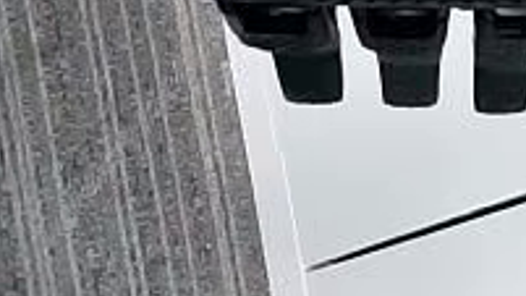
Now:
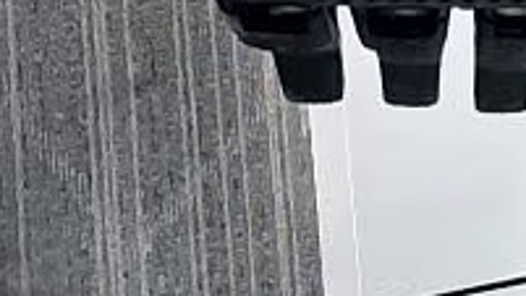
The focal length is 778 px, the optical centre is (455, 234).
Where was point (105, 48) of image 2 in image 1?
[4, 14]
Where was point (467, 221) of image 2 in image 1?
[395, 167]
